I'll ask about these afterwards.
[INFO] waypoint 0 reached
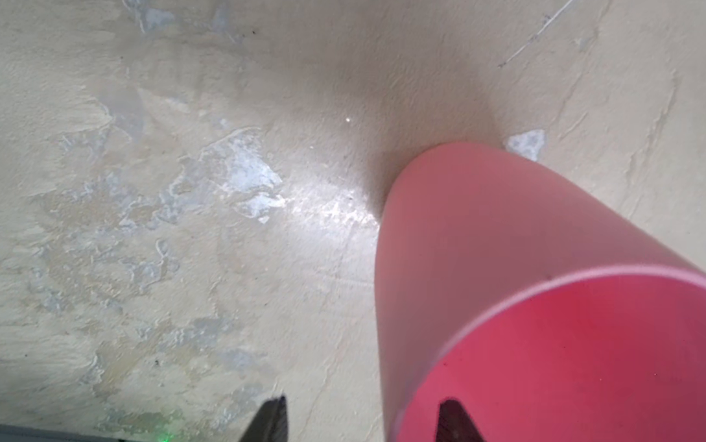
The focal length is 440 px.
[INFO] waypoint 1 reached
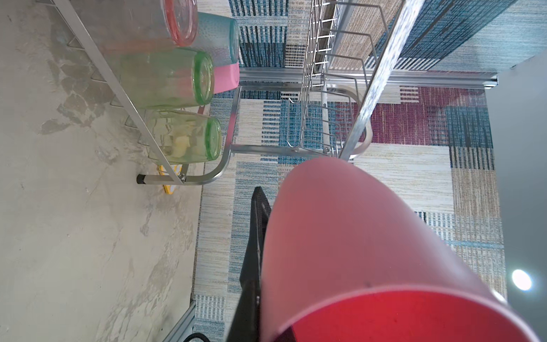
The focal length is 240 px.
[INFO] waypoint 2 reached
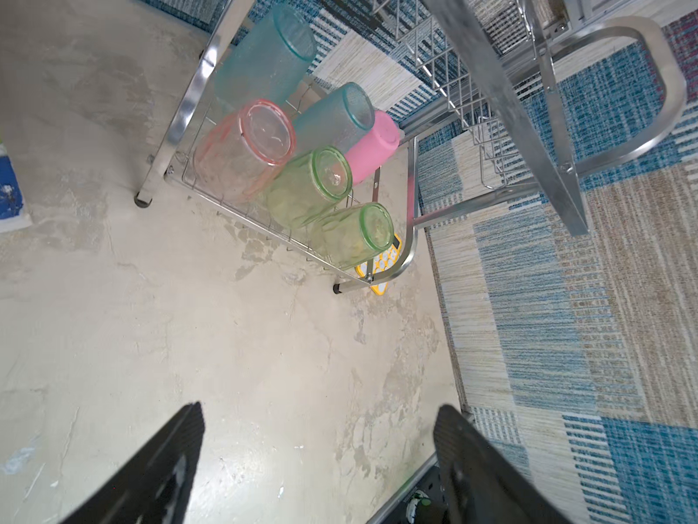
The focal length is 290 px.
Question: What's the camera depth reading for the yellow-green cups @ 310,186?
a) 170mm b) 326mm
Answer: b) 326mm

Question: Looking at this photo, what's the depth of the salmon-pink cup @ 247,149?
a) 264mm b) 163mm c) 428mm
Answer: a) 264mm

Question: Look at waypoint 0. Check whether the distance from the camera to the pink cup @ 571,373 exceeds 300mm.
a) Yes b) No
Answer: b) No

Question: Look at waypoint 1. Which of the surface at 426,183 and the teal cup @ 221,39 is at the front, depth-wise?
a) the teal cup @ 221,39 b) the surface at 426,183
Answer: a) the teal cup @ 221,39

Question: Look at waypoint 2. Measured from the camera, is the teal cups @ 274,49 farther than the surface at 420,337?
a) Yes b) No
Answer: b) No

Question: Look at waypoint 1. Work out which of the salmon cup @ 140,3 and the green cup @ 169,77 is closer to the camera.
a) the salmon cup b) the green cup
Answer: a) the salmon cup

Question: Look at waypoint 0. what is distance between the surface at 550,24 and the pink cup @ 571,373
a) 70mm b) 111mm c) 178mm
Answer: b) 111mm

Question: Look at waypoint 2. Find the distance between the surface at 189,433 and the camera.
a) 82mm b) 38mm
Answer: a) 82mm

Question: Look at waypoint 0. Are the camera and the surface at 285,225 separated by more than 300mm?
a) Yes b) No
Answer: b) No

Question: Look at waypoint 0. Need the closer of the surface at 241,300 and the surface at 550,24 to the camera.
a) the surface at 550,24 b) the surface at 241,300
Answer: a) the surface at 550,24

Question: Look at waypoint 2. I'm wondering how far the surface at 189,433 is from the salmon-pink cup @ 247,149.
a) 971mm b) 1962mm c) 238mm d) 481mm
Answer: c) 238mm

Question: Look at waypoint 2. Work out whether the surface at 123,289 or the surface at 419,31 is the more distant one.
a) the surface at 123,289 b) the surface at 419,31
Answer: b) the surface at 419,31

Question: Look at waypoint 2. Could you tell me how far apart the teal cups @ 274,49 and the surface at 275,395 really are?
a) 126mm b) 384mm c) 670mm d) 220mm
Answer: b) 384mm

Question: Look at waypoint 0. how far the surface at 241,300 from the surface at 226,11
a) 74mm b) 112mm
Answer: b) 112mm

